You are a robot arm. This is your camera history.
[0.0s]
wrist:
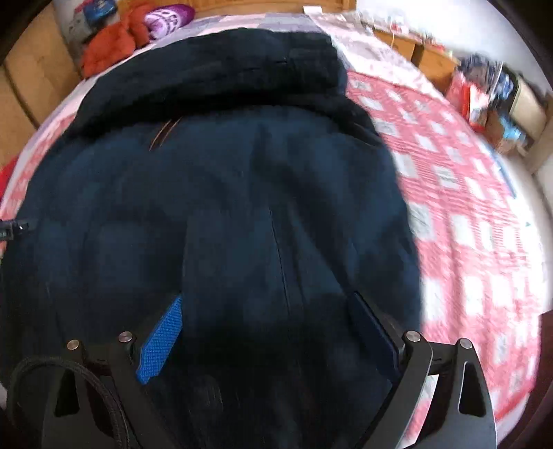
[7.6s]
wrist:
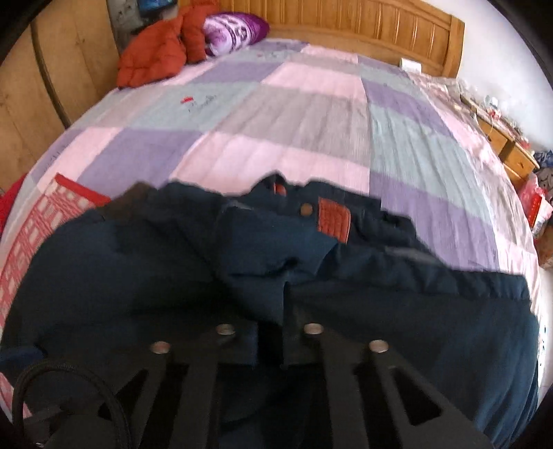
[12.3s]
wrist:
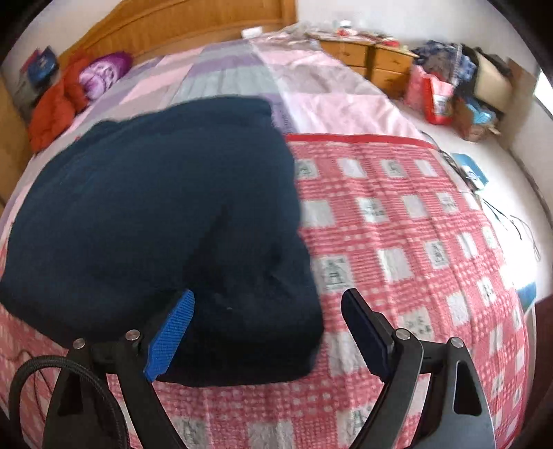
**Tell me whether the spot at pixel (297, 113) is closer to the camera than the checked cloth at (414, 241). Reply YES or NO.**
NO

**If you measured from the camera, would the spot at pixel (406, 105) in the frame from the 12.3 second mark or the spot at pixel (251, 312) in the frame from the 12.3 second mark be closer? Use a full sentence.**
Of the two, the spot at pixel (406, 105) in the frame from the 12.3 second mark and the spot at pixel (251, 312) in the frame from the 12.3 second mark, the one nearest the camera is the spot at pixel (251, 312) in the frame from the 12.3 second mark.

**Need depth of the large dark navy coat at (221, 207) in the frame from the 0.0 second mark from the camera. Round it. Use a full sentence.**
Measured from the camera, the large dark navy coat at (221, 207) in the frame from the 0.0 second mark is 15 centimetres away.

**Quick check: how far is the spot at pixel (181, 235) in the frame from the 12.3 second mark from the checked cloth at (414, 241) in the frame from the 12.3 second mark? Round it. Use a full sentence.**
A string stretched from the spot at pixel (181, 235) in the frame from the 12.3 second mark to the checked cloth at (414, 241) in the frame from the 12.3 second mark would measure 27 centimetres.

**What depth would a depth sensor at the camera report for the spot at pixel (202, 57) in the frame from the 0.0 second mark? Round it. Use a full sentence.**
The estimated depth of the spot at pixel (202, 57) in the frame from the 0.0 second mark from the camera is 20 centimetres.

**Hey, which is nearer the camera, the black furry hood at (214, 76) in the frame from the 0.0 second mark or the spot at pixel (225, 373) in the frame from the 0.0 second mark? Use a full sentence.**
Between the spot at pixel (225, 373) in the frame from the 0.0 second mark and the black furry hood at (214, 76) in the frame from the 0.0 second mark, the nearer to the camera turns out to be the spot at pixel (225, 373) in the frame from the 0.0 second mark.

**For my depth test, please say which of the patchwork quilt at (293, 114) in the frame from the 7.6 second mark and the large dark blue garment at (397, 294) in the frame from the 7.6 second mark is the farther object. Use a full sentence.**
Of the patchwork quilt at (293, 114) in the frame from the 7.6 second mark and the large dark blue garment at (397, 294) in the frame from the 7.6 second mark, the one farther from the camera is the patchwork quilt.

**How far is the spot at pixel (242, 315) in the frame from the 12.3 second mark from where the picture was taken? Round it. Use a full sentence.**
The z-distance from the camera to the spot at pixel (242, 315) in the frame from the 12.3 second mark is 12 centimetres.

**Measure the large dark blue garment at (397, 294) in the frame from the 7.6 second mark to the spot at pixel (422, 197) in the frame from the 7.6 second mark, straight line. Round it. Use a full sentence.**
The spot at pixel (422, 197) in the frame from the 7.6 second mark lies at a distance from the large dark blue garment at (397, 294) in the frame from the 7.6 second mark of about 22 centimetres.

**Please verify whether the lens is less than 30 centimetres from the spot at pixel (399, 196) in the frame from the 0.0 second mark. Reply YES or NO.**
YES

